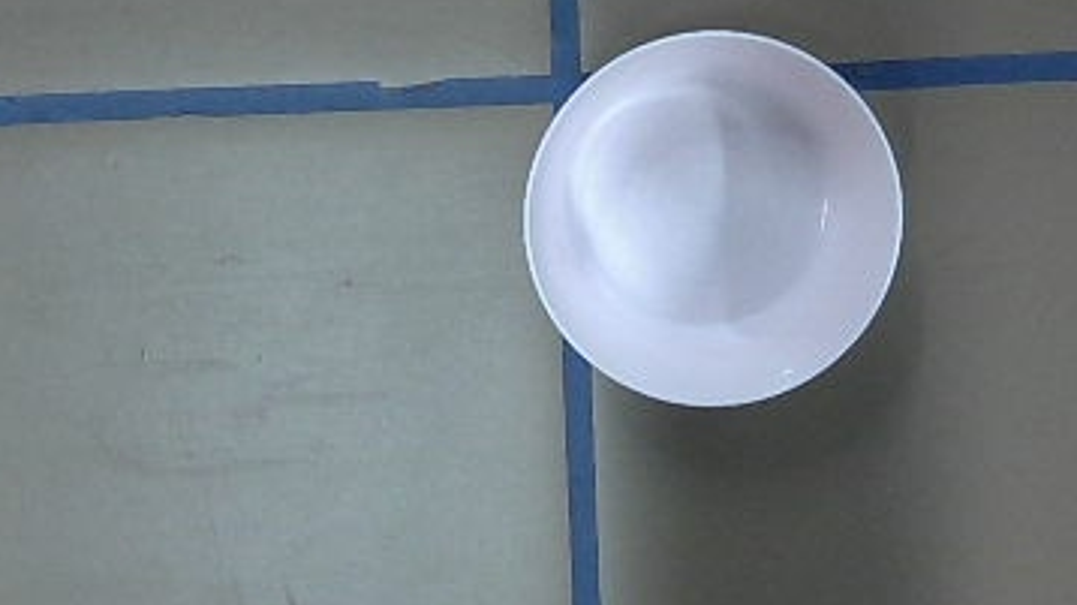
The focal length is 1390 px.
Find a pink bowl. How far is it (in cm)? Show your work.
Location: (714, 215)
Opposite edges: (524, 219), (907, 219)
Size in the image = 907 - 524 = 383 px
Actual size ≈ 12.1 cm
Distance from the camera = focal length * actual size / size in the image = 1390 * 12.1 / 383 = 43.9 cm
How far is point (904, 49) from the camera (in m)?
0.472
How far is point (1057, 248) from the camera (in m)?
0.482
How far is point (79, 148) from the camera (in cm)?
47.3
